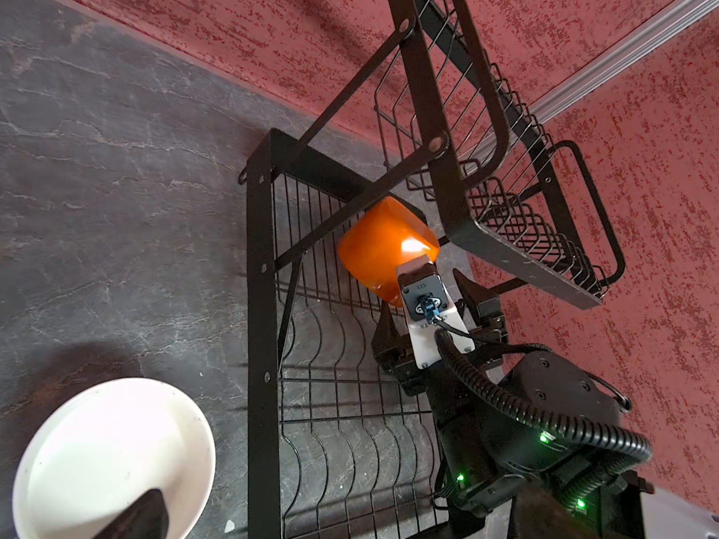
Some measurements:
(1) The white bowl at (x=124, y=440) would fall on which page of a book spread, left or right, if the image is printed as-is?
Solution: left
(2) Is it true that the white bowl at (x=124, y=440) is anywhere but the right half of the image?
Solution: yes
